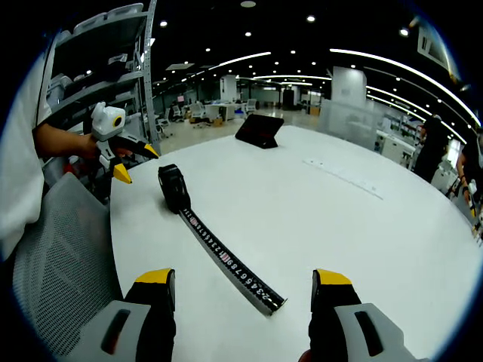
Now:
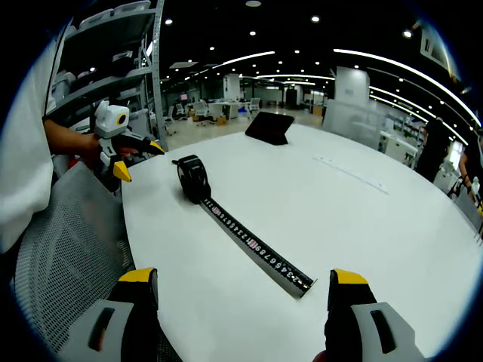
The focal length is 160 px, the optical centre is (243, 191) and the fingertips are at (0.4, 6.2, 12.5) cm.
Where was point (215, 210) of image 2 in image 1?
[193, 220]
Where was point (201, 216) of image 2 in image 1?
[180, 227]
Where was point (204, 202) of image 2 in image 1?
[183, 212]
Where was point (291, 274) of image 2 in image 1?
[261, 291]
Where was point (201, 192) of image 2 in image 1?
[181, 202]
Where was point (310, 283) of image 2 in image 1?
[280, 302]
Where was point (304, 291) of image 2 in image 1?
[273, 310]
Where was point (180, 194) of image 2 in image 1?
[162, 203]
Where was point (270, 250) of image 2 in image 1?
[242, 264]
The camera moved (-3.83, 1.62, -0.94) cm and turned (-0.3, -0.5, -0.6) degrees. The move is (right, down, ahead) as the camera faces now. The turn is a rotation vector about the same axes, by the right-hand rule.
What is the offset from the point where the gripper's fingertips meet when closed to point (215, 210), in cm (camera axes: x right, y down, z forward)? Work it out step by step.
Same point in image 1: (193, 220)
Lens distortion: too large to triangulate
Estimated depth: about 28.7 cm
Right of the camera: about -5.2 cm
Down from the camera: about 3.4 cm
From the fingertips = (right, down, depth) - fingertips = (-5.2, 3.4, 28.7) - (0.4, 6.2, 12.5) = (-5.6, -2.8, 16.2) cm
Would the fingertips close on that exact spot? no
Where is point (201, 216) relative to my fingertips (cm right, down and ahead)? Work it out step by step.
Same point in image 1: (180, 227)
Lens distortion: too large to triangulate
Estimated depth: about 28.3 cm
Right of the camera: about -7.7 cm
Down from the camera: about 4.6 cm
From the fingertips = (right, down, depth) - fingertips = (-7.7, 4.6, 28.3) - (0.4, 6.2, 12.5) = (-8.1, -1.6, 15.8) cm
Would the fingertips close on that exact spot? no
